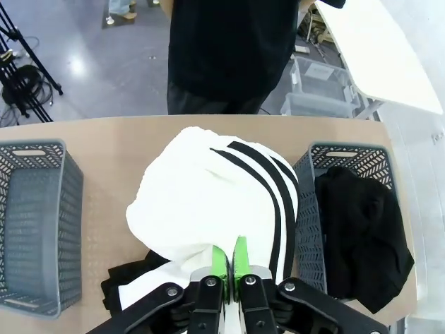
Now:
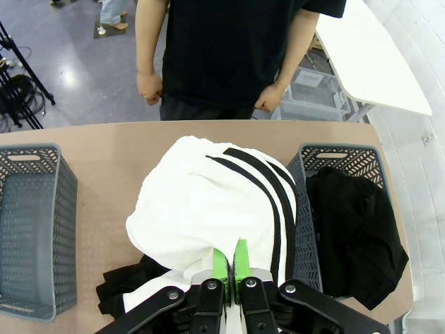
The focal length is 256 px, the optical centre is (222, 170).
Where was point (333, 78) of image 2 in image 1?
[343, 71]
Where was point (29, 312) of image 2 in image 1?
[33, 307]
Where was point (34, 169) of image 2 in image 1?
[39, 163]
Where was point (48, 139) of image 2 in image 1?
[53, 134]
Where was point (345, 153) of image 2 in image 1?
[355, 152]
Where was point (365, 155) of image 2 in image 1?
[375, 155]
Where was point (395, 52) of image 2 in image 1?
[407, 49]
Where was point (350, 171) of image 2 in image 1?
[359, 170]
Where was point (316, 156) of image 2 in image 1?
[325, 154]
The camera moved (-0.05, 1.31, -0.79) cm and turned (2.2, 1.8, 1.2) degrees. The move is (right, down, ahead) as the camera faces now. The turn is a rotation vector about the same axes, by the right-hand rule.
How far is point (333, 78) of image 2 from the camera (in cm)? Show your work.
In image 1: (343, 71)
Lens distortion: too large to triangulate
Depth: about 191.9 cm
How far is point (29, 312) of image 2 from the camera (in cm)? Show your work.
In image 1: (33, 307)
Lens distortion: too large to triangulate
Depth: about 29.9 cm
